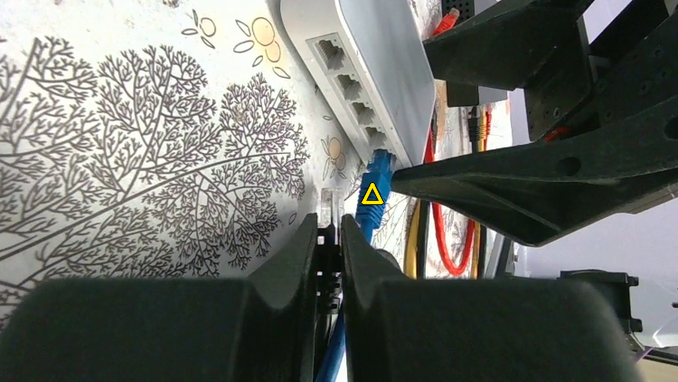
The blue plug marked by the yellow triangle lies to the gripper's right.
